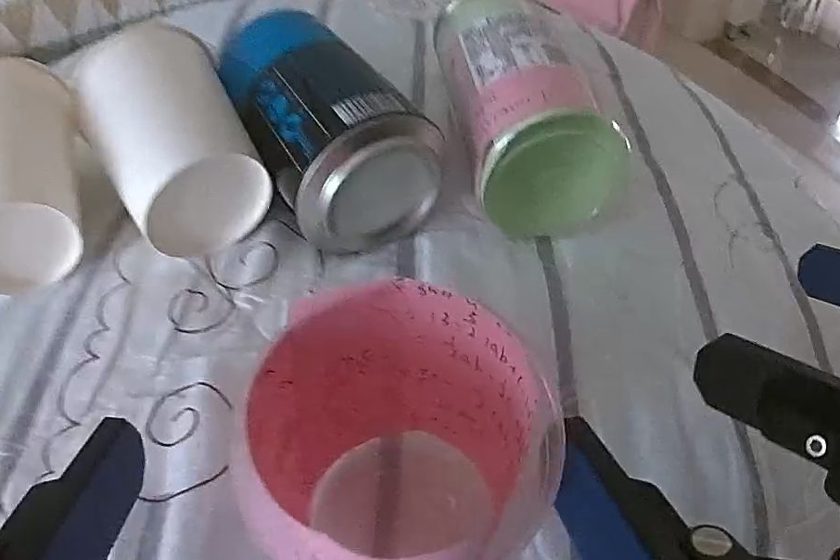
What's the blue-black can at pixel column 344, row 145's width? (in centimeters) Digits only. 5.6
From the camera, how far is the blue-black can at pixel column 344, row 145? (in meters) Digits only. 0.186
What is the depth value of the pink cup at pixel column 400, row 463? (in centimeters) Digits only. 16.0
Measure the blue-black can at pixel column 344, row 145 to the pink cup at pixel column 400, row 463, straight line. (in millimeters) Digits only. 103
